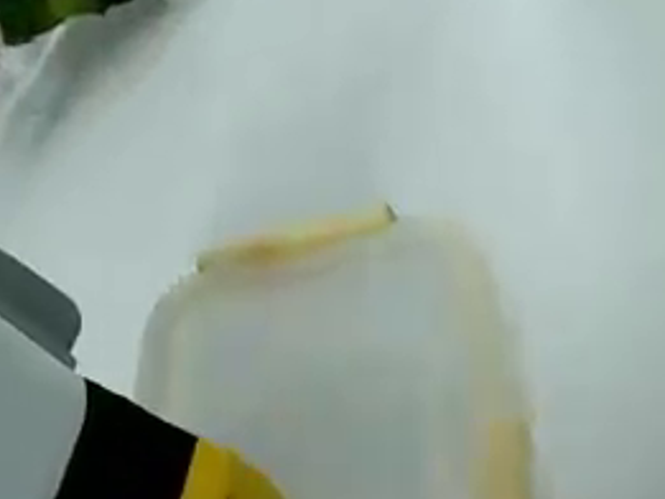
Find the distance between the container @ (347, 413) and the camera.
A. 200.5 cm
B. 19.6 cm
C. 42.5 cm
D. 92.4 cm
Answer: B
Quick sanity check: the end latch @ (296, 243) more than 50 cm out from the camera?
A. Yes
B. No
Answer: B
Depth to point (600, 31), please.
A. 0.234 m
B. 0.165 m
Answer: A
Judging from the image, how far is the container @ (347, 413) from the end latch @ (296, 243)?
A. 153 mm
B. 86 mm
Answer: B
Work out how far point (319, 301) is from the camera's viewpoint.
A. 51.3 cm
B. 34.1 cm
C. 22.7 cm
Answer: C
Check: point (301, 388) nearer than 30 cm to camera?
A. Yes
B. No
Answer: A
